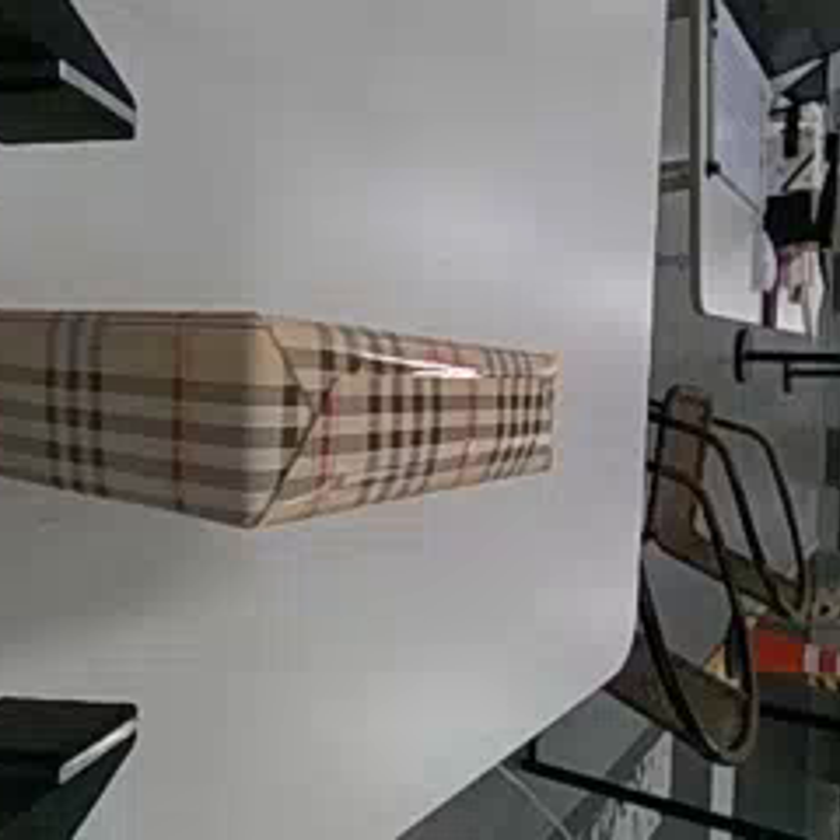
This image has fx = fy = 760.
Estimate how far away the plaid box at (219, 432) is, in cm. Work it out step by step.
Real size ≈ 2.9 cm
Edge pixels: (215, 518), (226, 315)
Size in the image = √((226 - 215)² + (518 - 315)²) = 203 px
Depth = focal length · real size / size in the image = 760 · 2.9 / 203 = 10.9 cm
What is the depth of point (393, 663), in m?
0.319
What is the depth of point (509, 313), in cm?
38.7
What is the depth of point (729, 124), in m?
1.165
